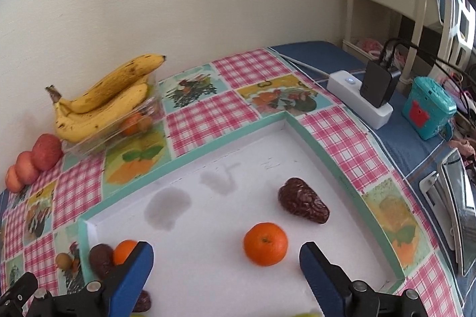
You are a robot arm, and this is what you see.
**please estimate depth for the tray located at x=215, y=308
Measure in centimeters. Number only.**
16.9

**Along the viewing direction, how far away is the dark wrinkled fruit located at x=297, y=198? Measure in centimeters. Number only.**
17.5

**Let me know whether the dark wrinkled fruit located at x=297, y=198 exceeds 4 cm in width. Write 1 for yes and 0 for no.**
0

